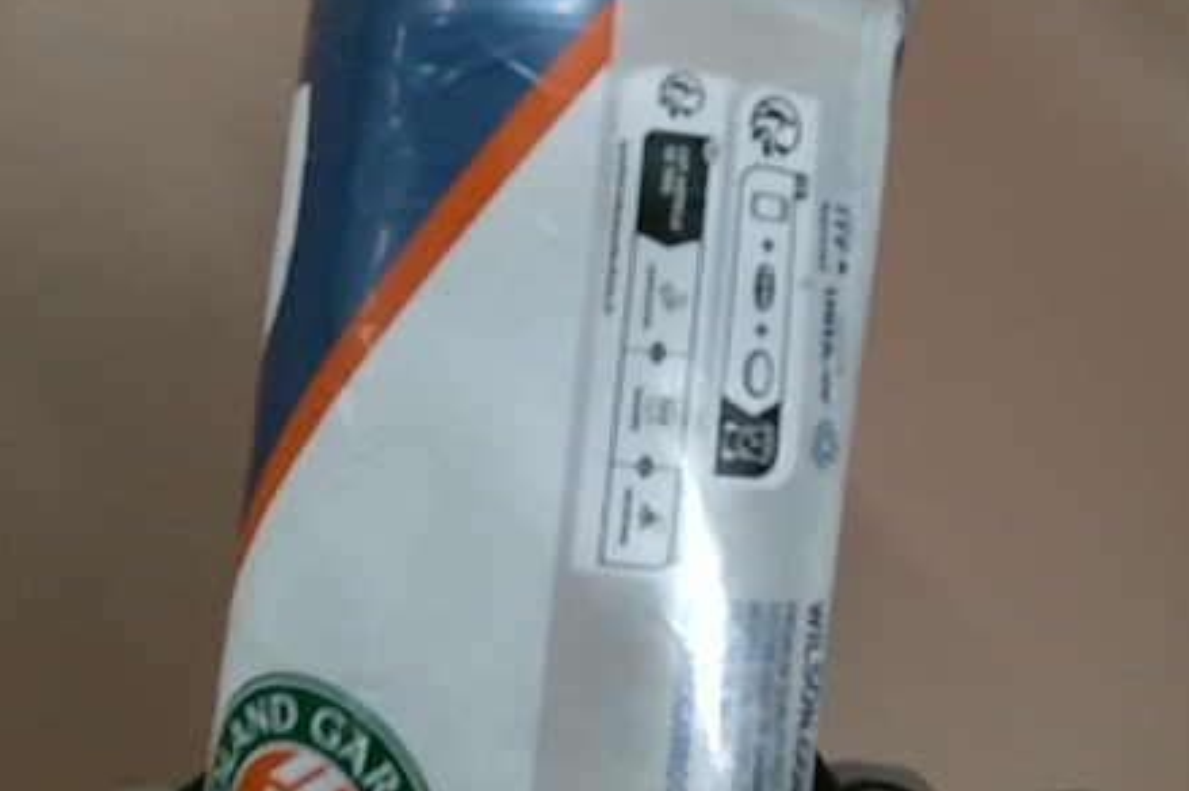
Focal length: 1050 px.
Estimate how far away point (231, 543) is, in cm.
25.3
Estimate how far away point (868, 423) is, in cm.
28.1
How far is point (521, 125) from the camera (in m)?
0.101
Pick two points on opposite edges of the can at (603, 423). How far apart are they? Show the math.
True span ~ 6.1 cm
Edge pixels: (261, 381), (845, 454)
Span in pixels = sqrt((845 - 261)**2 + (454 - 381)**2) = 589 px
